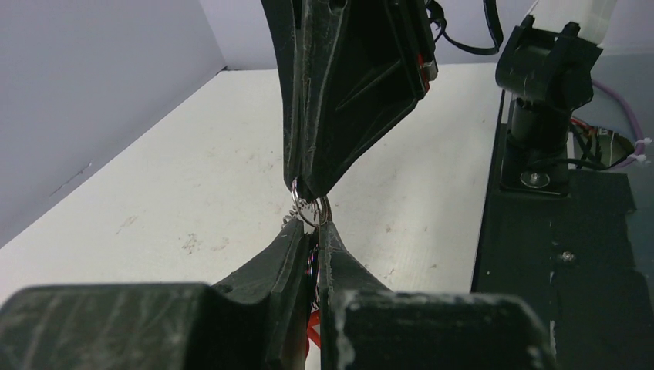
The estimated depth of pixel (634, 319) from the camera is 27.0 cm.
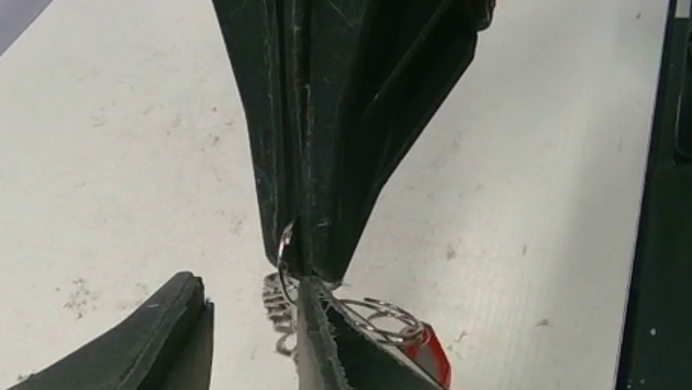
The estimated depth of pixel (356, 130) from the camera is 15.1 cm.
